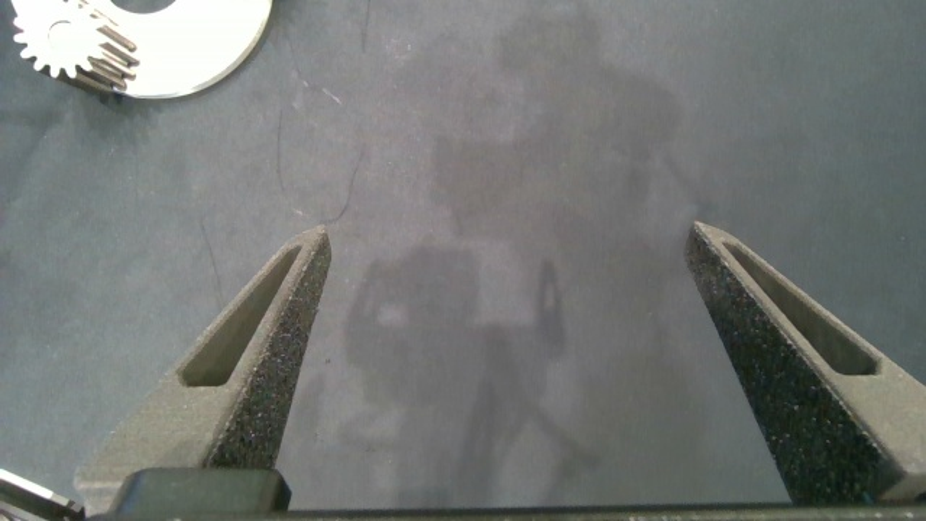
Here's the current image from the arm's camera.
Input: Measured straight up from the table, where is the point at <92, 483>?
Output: About 217 millimetres.
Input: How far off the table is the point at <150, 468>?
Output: About 217 millimetres.
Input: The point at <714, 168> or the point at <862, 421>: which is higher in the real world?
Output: The point at <862, 421>.
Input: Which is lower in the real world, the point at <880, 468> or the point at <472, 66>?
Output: The point at <472, 66>.
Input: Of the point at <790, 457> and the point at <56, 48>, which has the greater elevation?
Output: The point at <790, 457>.
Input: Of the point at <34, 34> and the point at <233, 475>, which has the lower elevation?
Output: The point at <34, 34>.
